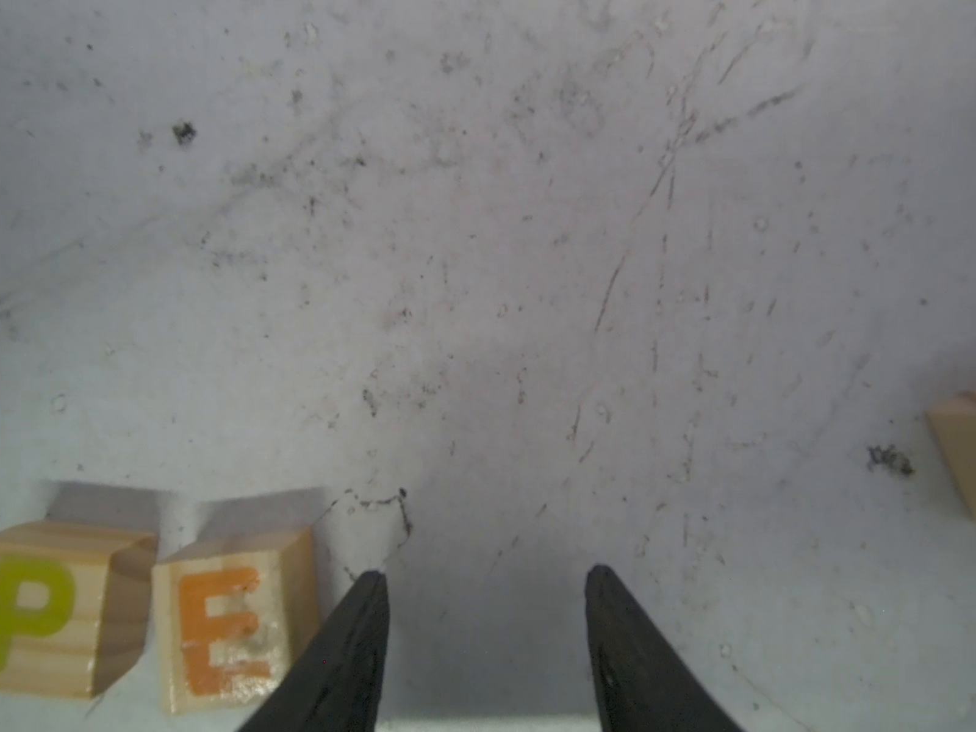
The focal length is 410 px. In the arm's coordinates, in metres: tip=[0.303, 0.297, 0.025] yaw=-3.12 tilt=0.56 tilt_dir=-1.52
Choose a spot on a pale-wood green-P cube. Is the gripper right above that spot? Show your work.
Pale-wood green-P cube: at (30, 609)
Where the gripper would land: (485, 577)
Error right in the image ≈ -0.097 m
Error up in the image ≈ -0.001 m
Image right, in the arm's axes = (cos(yaw), sin(yaw)) = (cos(-3.12), sin(-3.12)) = (-1.000, -0.022)
Image up, in the arm's axes = (-sin(yaw), cos(yaw)) = (0.022, -1.000)
Move = error right × image right + error up × image up = -0.097 × (-1.000, -0.022) + (-0.001) × (0.022, -1.000) = (0.097, 0.003) m
Goal = tip + move = (0.303, 0.297) + (0.097, 0.003) = (0.400, 0.300) m
Distance to move = √(0.097² + 0.003²) = 0.097 m
Lined up (within 0.02 m)? 0.097 ≥ 0.02, so no
